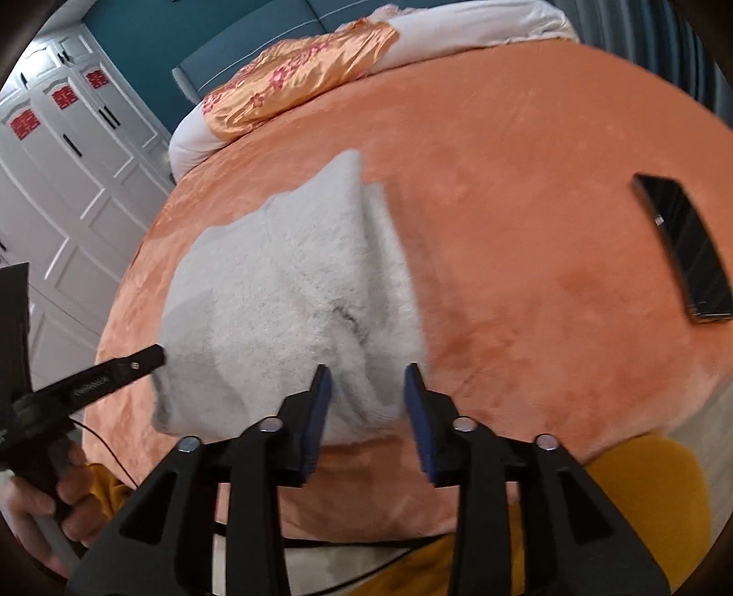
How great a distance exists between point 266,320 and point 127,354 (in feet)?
1.382

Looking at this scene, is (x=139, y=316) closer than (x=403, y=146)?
No

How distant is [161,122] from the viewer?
1413mm

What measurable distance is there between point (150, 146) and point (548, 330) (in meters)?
2.323

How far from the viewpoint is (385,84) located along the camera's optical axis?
54.6 centimetres

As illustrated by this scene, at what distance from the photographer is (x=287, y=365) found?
0.511ft

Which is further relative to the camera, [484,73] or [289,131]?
[289,131]

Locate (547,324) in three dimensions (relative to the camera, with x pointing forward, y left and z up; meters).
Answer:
(0.155, -0.115, -0.013)

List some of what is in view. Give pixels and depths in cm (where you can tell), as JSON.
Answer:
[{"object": "bedspread", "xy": [526, 229], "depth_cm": 19.6}, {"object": "black phone", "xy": [681, 252]}, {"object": "garment", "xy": [283, 298], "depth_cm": 17.4}]

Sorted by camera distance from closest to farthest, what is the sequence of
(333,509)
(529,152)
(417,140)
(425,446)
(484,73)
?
1. (425,446)
2. (333,509)
3. (529,152)
4. (417,140)
5. (484,73)

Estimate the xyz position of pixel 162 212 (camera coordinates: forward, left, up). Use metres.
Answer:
(0.766, 0.714, 0.319)

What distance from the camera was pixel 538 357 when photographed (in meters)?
0.148

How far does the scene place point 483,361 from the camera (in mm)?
162

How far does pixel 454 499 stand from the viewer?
127 millimetres

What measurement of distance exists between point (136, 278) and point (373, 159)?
63.3 cm

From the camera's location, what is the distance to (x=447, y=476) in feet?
0.216

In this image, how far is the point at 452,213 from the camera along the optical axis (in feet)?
0.769

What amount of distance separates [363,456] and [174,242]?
0.605m
